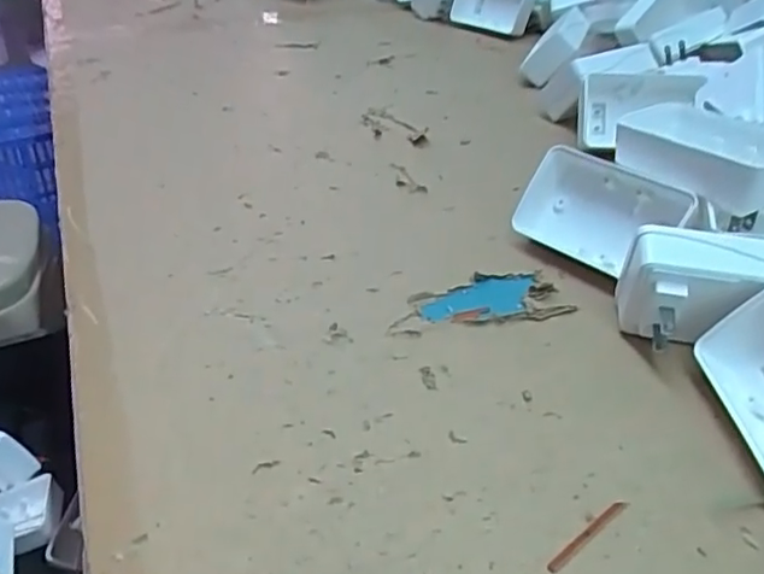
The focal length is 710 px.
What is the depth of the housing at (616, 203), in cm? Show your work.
Opposite edges: (539, 163), (686, 226)
Real size ~ 8.9 cm
Size in pixels = sqrt((686 - 539)**2 + (226 - 163)**2) = 160 px
Distance from the camera = focal length * real size / size in pixels = 710 * 8.9 / 160 = 39.5 cm
